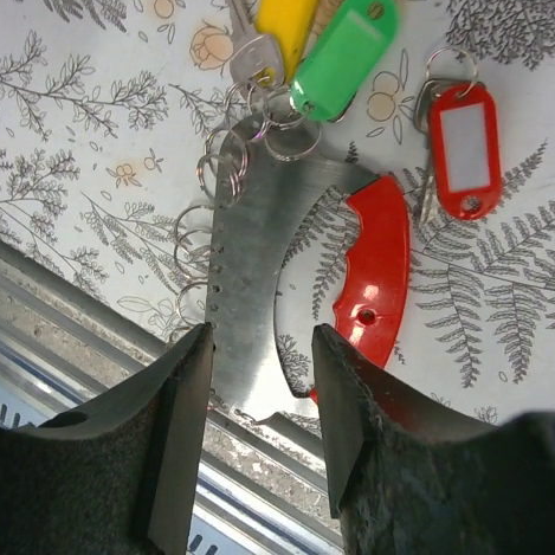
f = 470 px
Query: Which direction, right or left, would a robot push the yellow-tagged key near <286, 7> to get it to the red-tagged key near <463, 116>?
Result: right
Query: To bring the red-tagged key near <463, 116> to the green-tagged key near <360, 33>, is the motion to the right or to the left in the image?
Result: left
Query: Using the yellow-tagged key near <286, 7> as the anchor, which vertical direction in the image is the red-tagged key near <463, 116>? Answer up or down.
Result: down
